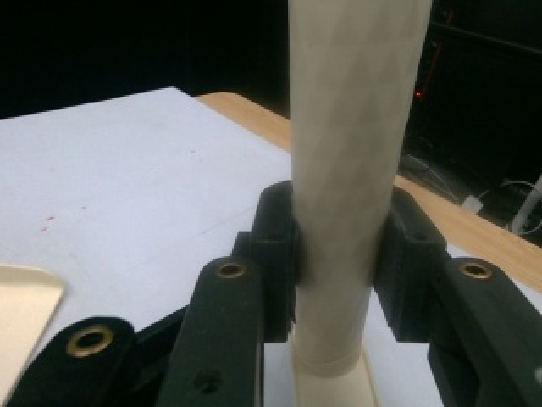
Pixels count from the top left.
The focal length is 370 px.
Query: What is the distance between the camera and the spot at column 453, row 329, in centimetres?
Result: Estimated at 6.7 cm.
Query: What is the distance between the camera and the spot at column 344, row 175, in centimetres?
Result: Estimated at 7.5 cm.
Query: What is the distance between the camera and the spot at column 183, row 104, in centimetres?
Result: Estimated at 48.1 cm.
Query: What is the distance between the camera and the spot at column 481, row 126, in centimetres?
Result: Estimated at 149.0 cm.
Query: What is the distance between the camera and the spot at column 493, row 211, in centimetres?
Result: Estimated at 144.7 cm.
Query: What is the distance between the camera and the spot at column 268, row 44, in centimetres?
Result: Estimated at 126.9 cm.
